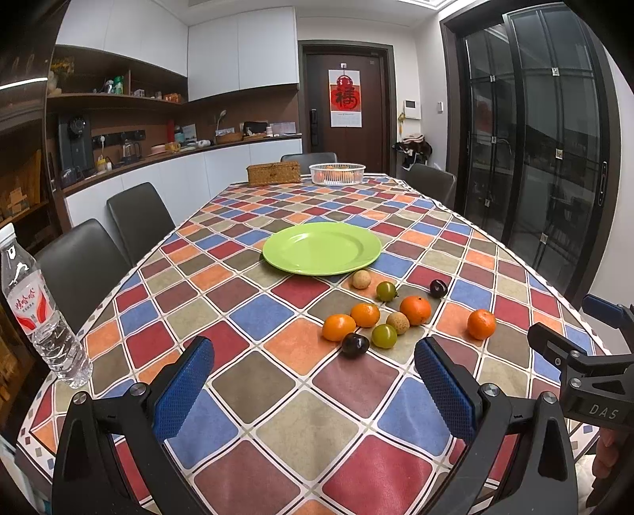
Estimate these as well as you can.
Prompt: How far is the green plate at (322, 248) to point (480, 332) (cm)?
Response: 31.7 cm.

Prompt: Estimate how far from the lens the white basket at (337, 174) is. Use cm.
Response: 96.5 cm.

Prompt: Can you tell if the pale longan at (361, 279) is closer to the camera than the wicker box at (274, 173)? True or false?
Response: True.

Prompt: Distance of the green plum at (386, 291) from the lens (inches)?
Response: 12.4 in.

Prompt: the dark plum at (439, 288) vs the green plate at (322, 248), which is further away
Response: The green plate.

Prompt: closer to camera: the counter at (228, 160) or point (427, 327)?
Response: Point (427, 327).

